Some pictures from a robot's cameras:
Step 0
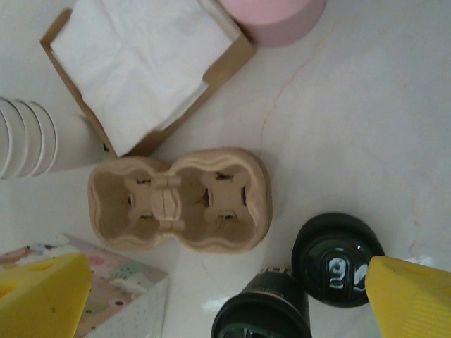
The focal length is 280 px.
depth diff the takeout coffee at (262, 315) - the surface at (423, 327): 151 millimeters
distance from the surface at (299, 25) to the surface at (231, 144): 148 millimeters
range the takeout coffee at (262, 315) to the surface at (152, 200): 154 millimeters
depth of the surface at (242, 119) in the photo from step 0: 336 millimeters
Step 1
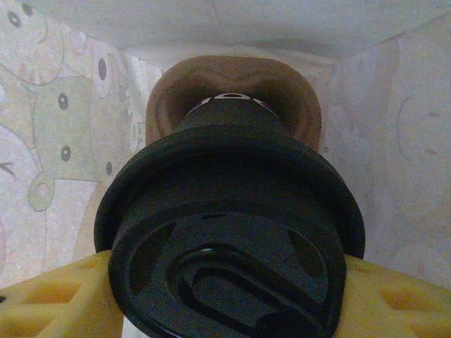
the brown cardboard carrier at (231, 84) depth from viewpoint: 147 millimeters
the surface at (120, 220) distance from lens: 88 millimeters
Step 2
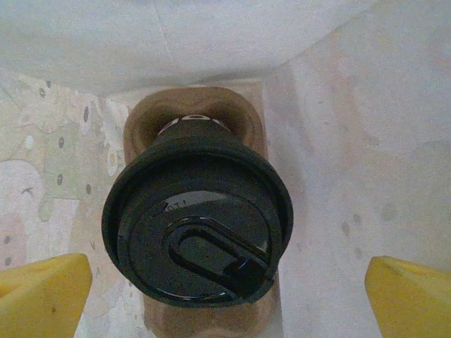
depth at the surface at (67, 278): 82 millimeters
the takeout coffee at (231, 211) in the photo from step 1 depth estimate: 67 millimeters
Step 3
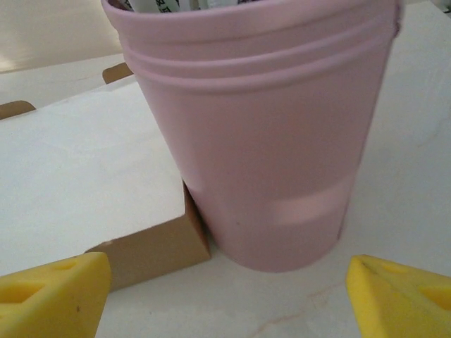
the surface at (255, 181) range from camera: 106 millimeters
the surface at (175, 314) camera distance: 167 millimeters
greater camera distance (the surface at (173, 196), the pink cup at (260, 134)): The surface at (173, 196)
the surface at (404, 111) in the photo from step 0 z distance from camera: 276 millimeters
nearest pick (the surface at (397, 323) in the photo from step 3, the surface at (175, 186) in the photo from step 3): The surface at (397, 323) in the photo from step 3
